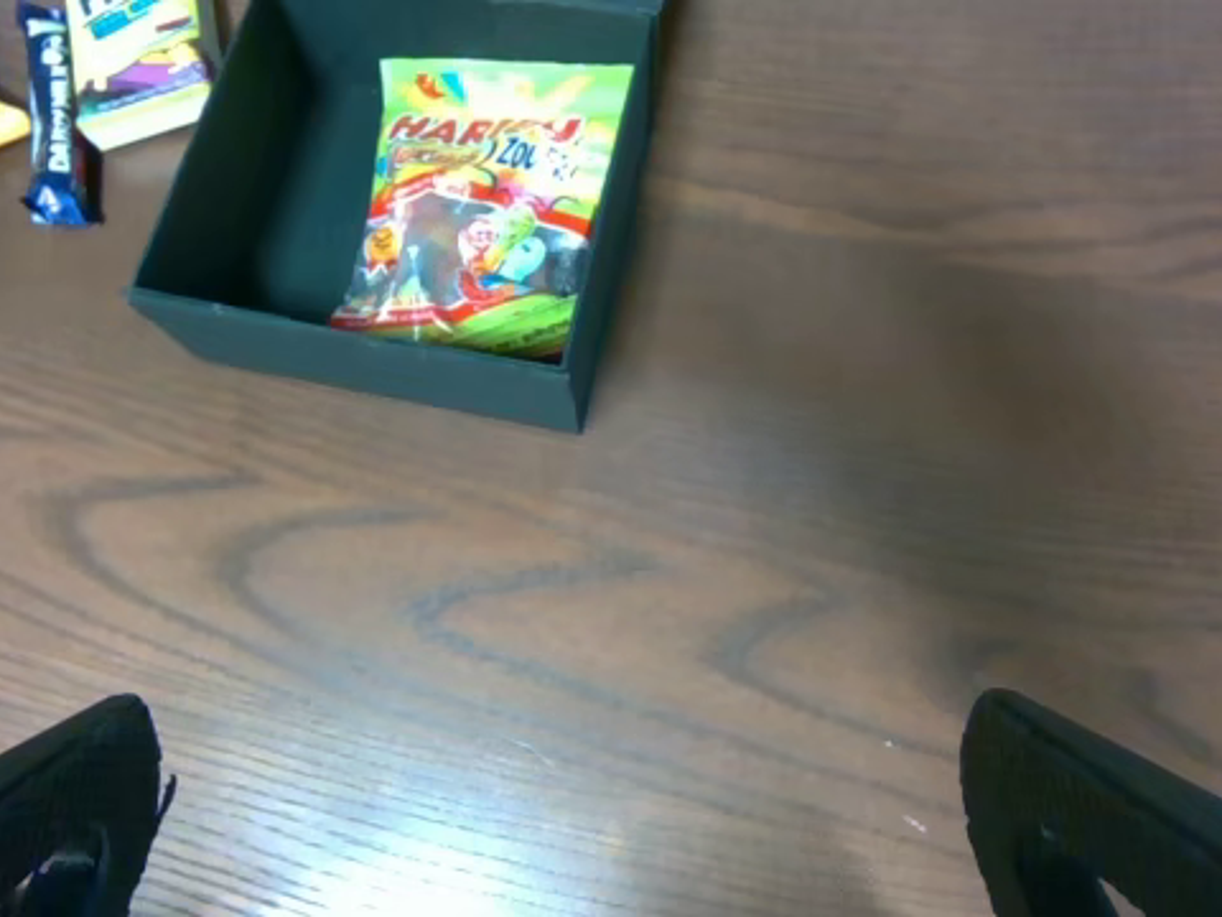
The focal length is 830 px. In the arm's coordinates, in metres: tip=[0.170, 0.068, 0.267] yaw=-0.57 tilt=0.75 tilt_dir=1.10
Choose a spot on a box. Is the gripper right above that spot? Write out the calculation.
Box: pixel (253, 250)
Going straight down, the gripper lands at: (607, 734)
Error right in the image ≈ -0.186 m
Error up in the image ≈ 0.243 m
Image right, in the arm's axes = (cos(yaw), sin(yaw)) = (cos(-0.57), sin(-0.57)) = (0.842, -0.540)
Image up, in the arm's axes = (-sin(yaw), cos(yaw)) = (0.540, 0.842)
Move = error right × image right + error up × image up = -0.186 × (0.842, -0.540) + 0.243 × (0.540, 0.842) = (-0.025, 0.305) m
Target = tip + move = (0.170, 0.068) + (-0.025, 0.305) = (0.145, 0.373) m
Length of the move = √((-0.025)² + 0.305²) = 0.306 m
Lined up (within 0.02 m)? 0.306 ≥ 0.02, so no
